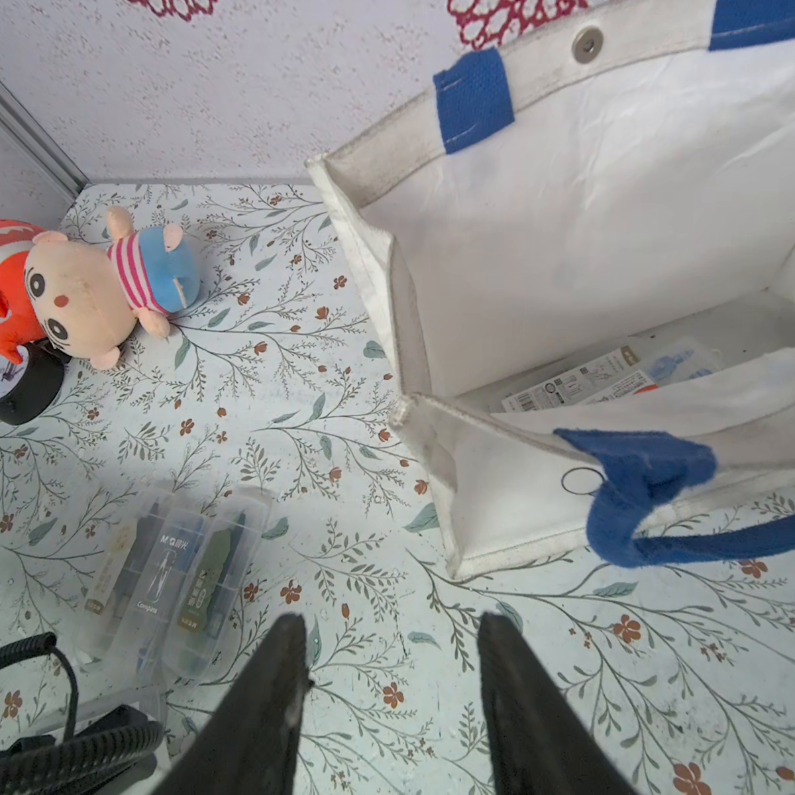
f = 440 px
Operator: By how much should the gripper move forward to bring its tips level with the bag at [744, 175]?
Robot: 234 millimeters
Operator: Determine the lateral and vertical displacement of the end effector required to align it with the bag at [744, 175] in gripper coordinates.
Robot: 211 millimeters right, 76 millimeters up
